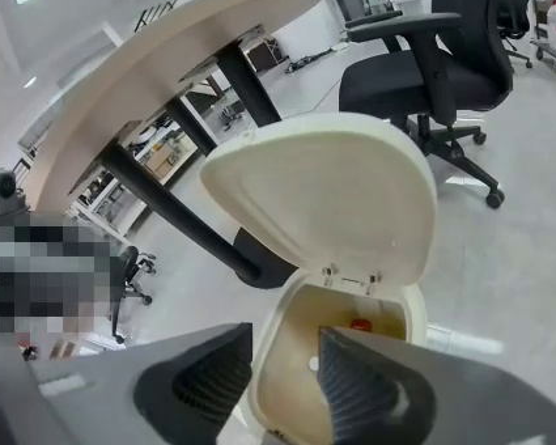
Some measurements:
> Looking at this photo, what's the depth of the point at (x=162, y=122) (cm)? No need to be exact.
234 centimeters
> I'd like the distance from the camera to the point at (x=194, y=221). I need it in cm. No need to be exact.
58 centimeters
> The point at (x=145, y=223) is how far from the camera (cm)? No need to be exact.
212 centimeters
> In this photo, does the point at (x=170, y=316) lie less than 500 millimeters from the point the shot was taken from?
No
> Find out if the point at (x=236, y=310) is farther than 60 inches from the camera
No
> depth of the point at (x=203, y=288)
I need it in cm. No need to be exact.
100 centimeters
